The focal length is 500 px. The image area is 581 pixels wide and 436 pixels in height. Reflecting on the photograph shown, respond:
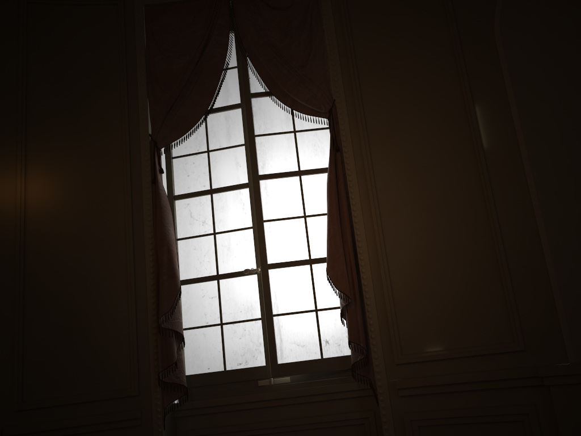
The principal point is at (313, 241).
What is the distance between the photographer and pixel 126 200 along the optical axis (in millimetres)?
3331

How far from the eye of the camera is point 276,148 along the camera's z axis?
349 centimetres

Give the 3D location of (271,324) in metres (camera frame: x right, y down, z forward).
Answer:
(-0.27, 0.53, 3.19)

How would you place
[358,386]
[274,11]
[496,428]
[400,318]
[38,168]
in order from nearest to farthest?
[496,428], [400,318], [358,386], [38,168], [274,11]

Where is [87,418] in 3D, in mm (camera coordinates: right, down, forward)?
(-1332, 1042, 2957)

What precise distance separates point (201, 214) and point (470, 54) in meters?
2.03

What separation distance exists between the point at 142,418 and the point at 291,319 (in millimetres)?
1076

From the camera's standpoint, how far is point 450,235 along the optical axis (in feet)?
9.29

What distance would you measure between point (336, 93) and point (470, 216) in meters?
1.20

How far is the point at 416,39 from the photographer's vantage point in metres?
3.11

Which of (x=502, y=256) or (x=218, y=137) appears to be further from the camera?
(x=218, y=137)

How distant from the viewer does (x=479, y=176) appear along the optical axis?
110 inches

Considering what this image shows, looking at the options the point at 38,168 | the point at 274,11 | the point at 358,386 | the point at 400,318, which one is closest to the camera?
the point at 400,318

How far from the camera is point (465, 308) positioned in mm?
2732

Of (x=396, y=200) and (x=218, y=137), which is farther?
(x=218, y=137)

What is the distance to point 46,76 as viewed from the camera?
347cm

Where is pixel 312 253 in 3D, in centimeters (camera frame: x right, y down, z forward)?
(-1, 8, 332)

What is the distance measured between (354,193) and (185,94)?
141cm

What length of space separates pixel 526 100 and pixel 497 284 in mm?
1045

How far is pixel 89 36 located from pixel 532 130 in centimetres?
305

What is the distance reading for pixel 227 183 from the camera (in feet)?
11.8

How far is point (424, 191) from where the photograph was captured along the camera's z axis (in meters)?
2.94

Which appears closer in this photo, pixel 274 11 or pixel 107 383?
pixel 107 383
